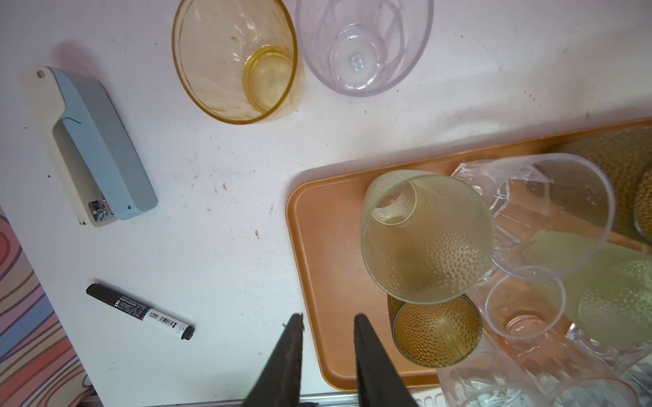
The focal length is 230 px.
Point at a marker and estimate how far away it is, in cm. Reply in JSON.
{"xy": [132, 307], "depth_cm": 29.9}
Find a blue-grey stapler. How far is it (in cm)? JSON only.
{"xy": [100, 171], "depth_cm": 23.3}
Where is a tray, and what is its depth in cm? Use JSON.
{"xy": [342, 293], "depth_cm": 27.9}
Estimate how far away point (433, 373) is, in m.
0.297
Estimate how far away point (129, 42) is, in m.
0.234
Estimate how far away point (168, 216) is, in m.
0.277
